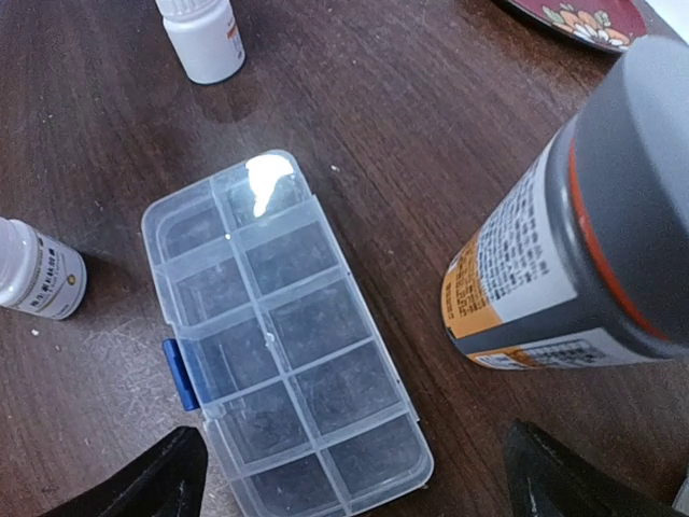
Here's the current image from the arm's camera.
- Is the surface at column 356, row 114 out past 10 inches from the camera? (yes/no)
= no
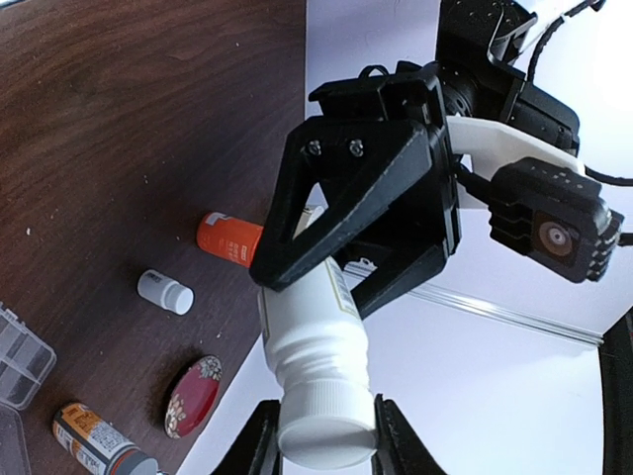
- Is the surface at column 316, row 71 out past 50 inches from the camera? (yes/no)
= no
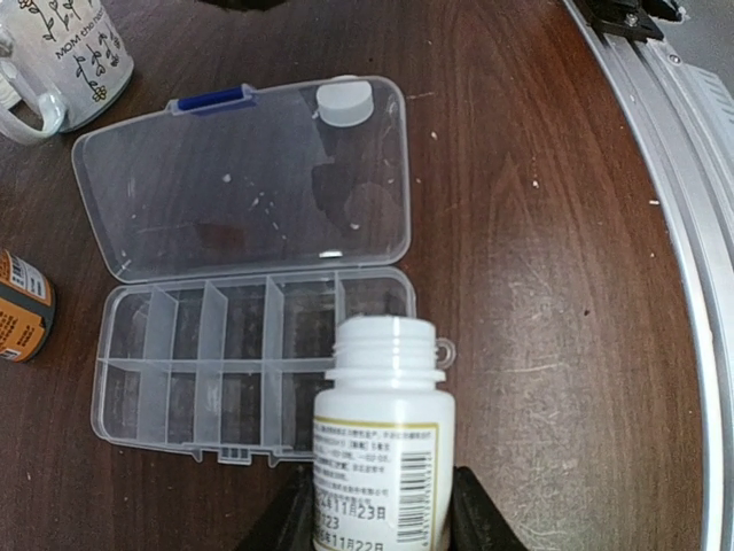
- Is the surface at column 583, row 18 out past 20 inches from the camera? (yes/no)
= no
